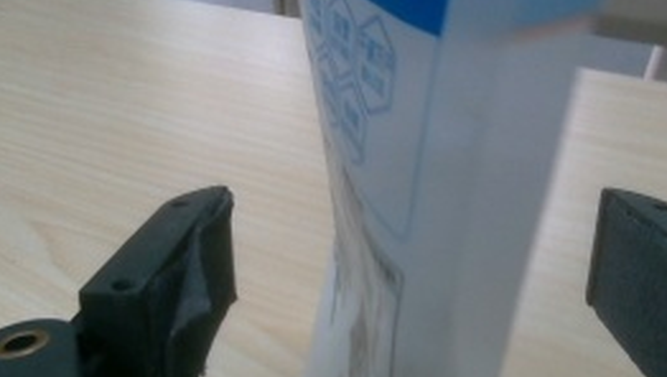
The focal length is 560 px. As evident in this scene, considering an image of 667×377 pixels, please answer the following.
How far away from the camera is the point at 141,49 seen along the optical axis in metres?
0.463

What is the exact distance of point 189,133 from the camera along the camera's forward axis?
346 millimetres

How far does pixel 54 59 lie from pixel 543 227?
387 mm

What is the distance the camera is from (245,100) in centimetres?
38.3

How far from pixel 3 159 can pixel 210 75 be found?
5.91 inches

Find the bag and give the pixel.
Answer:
(434, 133)

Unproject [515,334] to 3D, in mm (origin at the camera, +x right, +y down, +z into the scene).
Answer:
(72, 58, 216)

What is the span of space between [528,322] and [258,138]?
191 millimetres

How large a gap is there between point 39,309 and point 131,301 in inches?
7.50

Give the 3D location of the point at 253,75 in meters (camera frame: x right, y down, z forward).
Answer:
(-0.059, -0.085, 0.417)

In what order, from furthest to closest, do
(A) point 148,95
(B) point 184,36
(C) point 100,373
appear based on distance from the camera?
(B) point 184,36, (A) point 148,95, (C) point 100,373

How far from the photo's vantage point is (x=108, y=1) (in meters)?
0.573

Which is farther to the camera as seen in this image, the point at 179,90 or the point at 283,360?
the point at 179,90

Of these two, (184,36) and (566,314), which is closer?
(566,314)

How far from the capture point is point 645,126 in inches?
13.77

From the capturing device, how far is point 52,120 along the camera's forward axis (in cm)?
36.3

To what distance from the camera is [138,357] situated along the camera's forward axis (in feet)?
0.228

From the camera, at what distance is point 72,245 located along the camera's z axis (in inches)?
10.30
